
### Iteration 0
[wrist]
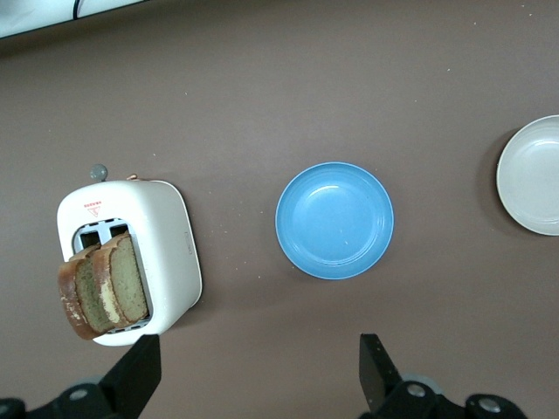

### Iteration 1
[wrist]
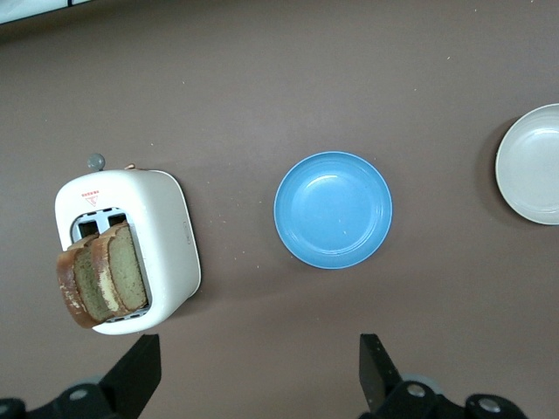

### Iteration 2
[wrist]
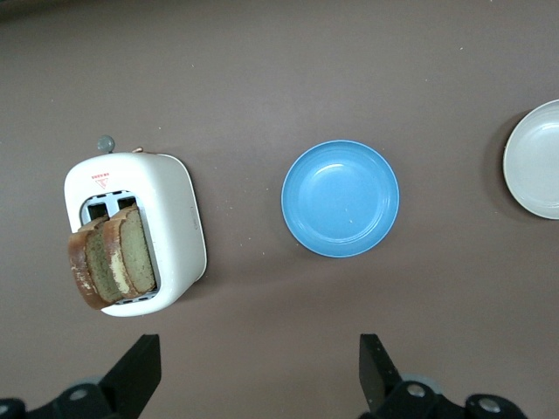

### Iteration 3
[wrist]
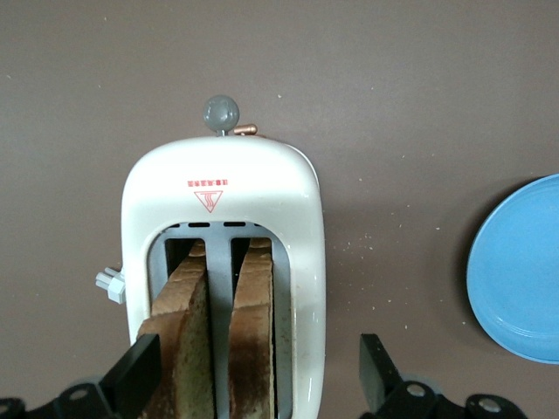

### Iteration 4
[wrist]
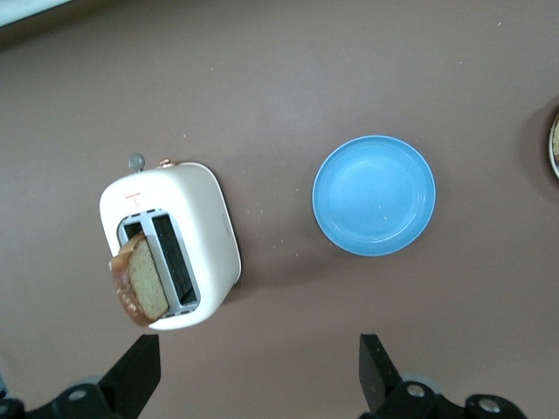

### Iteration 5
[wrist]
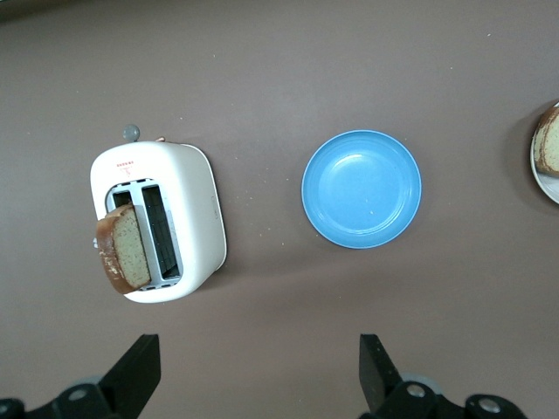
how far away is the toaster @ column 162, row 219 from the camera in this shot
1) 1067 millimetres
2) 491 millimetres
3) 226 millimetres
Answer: 2)
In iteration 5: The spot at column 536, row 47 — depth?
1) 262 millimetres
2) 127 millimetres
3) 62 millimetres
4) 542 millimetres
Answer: 4)
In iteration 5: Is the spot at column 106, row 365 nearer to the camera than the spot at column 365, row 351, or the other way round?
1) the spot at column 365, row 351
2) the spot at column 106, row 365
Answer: 1)
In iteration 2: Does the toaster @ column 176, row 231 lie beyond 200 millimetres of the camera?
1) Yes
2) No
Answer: 1)
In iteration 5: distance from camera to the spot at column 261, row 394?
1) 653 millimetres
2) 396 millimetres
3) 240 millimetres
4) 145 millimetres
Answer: 1)
